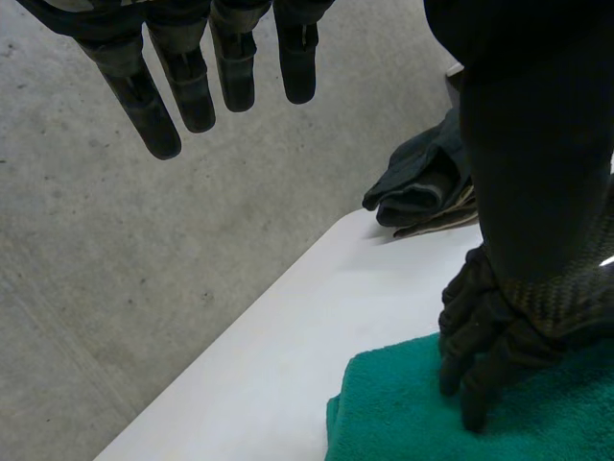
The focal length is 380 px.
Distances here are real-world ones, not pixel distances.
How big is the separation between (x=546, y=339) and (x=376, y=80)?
119.1 centimetres

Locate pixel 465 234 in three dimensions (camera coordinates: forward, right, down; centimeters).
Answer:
(53.6, 22.5, 0.2)

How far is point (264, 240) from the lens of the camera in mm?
820

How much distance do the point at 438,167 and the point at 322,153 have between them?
0.47 metres

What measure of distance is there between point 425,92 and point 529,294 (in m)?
1.43

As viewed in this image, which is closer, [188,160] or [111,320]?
[111,320]

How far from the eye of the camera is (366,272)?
0.60 metres

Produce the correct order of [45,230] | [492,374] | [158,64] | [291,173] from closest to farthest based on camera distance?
[492,374] → [45,230] → [158,64] → [291,173]

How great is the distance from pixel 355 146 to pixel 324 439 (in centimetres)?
88.1

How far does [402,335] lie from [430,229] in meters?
0.24

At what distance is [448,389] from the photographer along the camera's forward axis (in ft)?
0.79

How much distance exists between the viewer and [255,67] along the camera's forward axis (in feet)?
2.93

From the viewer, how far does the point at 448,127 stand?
553 mm

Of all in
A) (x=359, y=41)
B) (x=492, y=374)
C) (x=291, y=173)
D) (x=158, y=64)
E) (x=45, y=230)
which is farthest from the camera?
(x=359, y=41)

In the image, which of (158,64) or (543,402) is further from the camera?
(158,64)

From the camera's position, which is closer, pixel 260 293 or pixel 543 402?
pixel 543 402

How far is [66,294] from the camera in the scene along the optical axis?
56.1 cm

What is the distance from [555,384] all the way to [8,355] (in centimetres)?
62.5

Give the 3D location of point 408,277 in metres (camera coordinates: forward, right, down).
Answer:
(0.515, 0.137, 0.059)

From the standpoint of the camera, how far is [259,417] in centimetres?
41.6

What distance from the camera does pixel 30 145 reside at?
0.56 m

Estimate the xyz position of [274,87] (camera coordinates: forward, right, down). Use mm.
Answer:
(923, -81, -358)

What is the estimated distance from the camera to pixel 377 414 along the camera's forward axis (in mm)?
260
